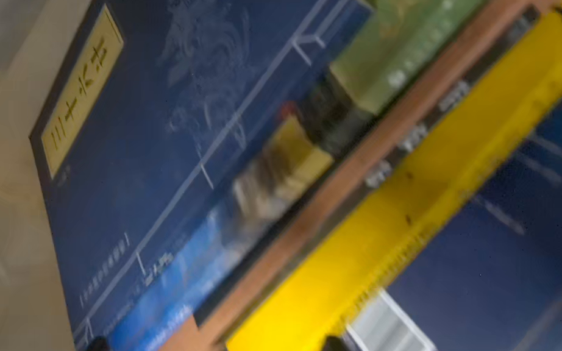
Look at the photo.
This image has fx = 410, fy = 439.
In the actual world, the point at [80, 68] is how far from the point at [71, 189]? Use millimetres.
Just about 55mm.
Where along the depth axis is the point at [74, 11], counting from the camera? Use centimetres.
17.6cm.
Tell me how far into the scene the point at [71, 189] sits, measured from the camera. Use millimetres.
The depth is 184mm.
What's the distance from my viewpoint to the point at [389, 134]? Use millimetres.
About 109mm.
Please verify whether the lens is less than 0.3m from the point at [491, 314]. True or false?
True.
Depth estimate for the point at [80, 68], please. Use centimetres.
Estimated at 18.2cm.
